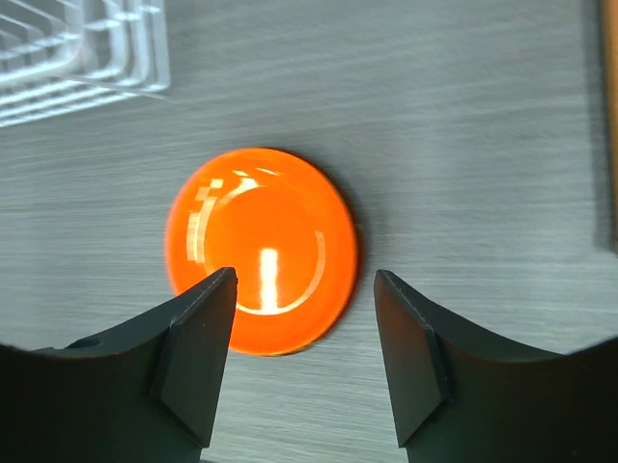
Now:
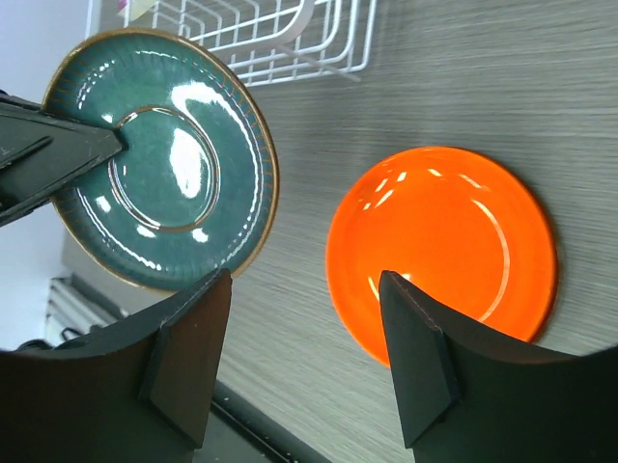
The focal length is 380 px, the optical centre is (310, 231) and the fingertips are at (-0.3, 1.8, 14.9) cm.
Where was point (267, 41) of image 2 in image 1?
[56, 70]
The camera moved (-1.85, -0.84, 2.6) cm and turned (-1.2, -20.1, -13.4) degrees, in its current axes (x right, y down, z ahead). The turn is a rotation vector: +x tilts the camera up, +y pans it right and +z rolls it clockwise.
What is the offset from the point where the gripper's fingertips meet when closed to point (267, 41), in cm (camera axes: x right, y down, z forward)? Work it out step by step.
Match in image 1: (56, 70)
Lens distortion: too large to triangulate
Depth by eye ≈ 23.1 cm
Right of the camera = (x − centre x) × depth / focal length = (267 − 310) × 23.1 / 380 = -2.6 cm
Down from the camera = (y − centre y) × depth / focal length = (41 − 231) × 23.1 / 380 = -11.6 cm
From the fingertips = (right, down, depth) − fingertips = (-2.6, -11.6, 23.1) − (-0.3, 1.8, 14.9) = (-2.3, -13.4, 8.2) cm
Would the fingertips close on that exact spot? no
